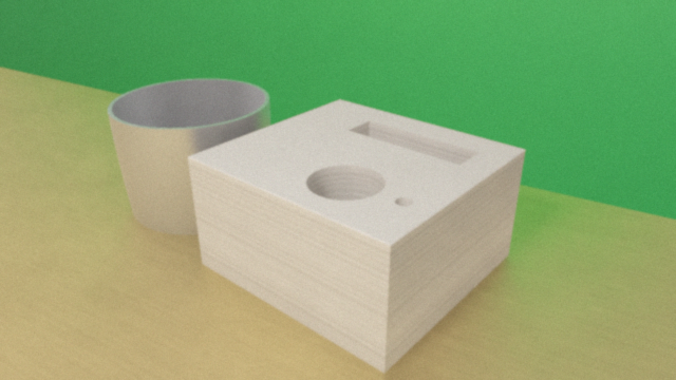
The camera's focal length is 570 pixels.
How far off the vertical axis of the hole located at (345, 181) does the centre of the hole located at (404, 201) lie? 0.034 meters
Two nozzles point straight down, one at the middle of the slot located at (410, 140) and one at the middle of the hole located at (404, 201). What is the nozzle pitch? 0.075 meters
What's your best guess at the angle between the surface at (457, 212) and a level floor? 90 deg
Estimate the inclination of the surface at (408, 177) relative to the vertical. 90 deg
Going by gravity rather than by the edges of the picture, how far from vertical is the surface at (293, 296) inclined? 0 deg
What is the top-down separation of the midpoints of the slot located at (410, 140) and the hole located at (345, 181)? 0.065 meters
